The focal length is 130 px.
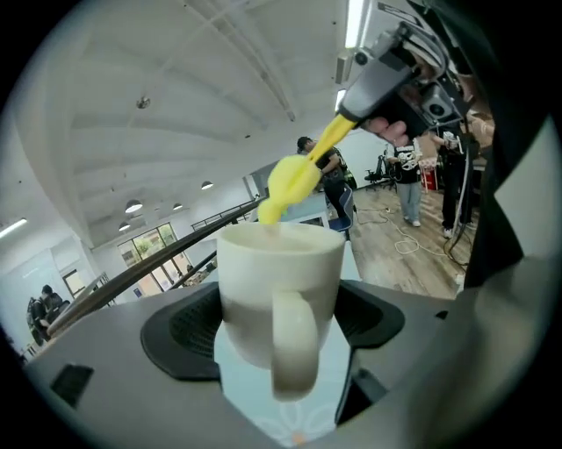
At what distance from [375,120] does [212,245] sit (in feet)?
23.092

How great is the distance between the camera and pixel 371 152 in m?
4.190

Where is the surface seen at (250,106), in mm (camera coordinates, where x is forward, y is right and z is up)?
(3110, -840, 3303)

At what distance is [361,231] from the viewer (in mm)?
1964

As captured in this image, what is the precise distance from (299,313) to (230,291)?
1.74 inches

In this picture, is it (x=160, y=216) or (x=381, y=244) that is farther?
(x=160, y=216)

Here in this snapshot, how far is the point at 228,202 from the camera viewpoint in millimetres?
6201

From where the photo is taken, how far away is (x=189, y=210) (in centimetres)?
634.8

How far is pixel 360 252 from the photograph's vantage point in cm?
152.2

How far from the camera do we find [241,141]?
5121 millimetres

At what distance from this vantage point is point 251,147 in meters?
5.186

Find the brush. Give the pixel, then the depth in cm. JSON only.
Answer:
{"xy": [290, 180], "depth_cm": 9.2}

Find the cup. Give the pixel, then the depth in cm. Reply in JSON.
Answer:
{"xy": [279, 299], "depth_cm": 6.4}

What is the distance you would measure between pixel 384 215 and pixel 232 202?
5.954 meters

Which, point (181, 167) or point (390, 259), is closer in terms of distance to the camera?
point (390, 259)

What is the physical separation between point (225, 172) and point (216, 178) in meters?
0.576

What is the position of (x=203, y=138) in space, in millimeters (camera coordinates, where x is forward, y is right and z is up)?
(3656, -2552, 2736)

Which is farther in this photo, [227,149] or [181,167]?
[227,149]

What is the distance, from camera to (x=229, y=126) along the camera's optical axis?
3.757m
